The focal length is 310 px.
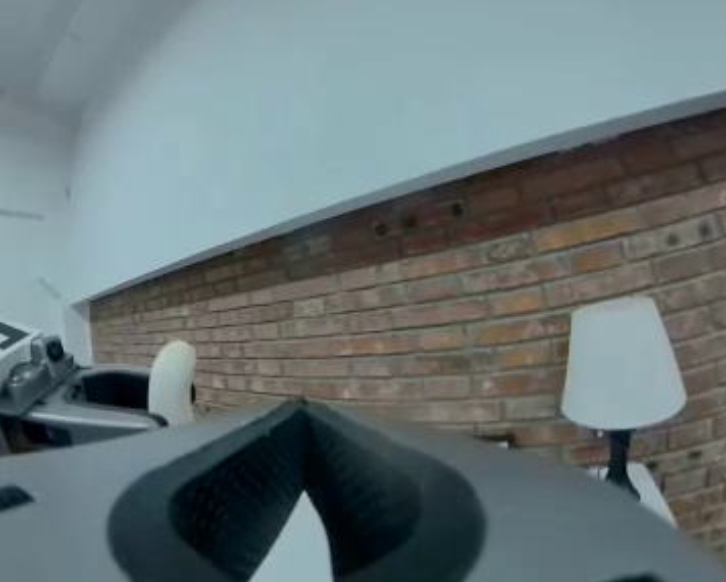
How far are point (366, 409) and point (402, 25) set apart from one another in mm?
967

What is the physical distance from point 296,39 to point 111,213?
1.299 m

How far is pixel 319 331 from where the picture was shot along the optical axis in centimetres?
87.1

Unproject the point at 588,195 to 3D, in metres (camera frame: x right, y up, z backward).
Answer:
(0.482, 0.188, -0.570)

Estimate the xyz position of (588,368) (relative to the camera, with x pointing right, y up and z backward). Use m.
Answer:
(0.360, -0.129, -0.445)

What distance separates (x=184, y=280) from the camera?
1.165 meters

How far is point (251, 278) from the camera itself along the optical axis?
3.235ft

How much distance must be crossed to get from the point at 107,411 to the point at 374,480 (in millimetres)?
186

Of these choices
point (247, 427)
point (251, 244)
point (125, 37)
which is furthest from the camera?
point (125, 37)

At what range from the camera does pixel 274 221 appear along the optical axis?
2.489 ft

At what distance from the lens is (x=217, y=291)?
106.7 centimetres

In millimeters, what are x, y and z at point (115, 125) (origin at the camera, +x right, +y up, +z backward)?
(-1439, 950, -1301)

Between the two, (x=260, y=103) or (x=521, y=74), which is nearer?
(x=521, y=74)

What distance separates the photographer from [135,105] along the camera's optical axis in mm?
1183

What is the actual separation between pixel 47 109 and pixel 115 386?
3.119m

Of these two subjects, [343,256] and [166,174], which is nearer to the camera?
[343,256]

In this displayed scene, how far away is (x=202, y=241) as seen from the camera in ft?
2.932

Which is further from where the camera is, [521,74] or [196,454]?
[521,74]

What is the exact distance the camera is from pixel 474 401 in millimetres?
689

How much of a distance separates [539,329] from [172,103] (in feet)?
4.920

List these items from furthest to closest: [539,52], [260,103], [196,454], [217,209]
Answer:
[217,209]
[260,103]
[539,52]
[196,454]

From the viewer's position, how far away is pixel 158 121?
1049 millimetres

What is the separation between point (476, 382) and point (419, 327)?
0.596 feet
